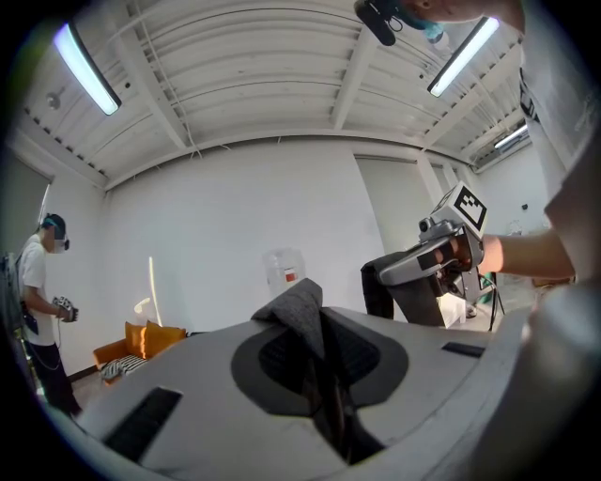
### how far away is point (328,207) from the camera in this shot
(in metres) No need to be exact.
1.5 m

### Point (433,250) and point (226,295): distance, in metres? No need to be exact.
1.5 m

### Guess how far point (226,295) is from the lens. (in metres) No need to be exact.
1.2 m

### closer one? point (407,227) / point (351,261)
point (351,261)

